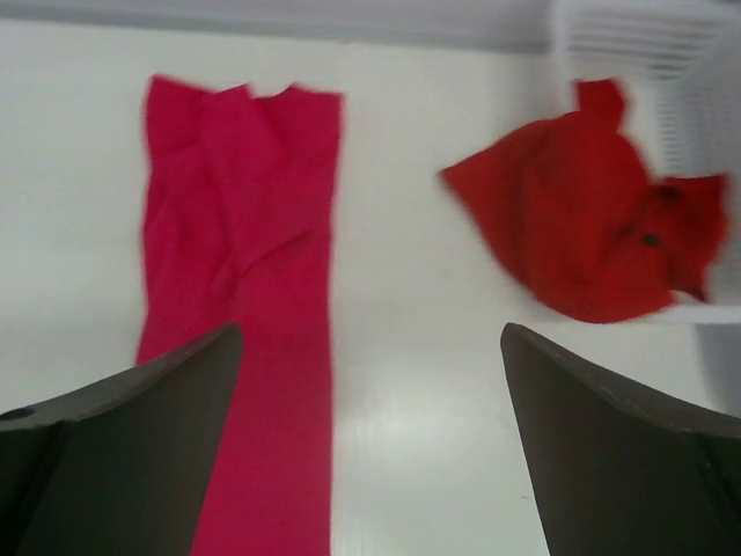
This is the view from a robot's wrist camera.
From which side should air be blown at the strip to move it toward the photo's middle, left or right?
Left.
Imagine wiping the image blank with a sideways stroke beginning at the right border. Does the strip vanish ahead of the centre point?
No.
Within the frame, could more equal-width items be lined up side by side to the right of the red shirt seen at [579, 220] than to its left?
No.
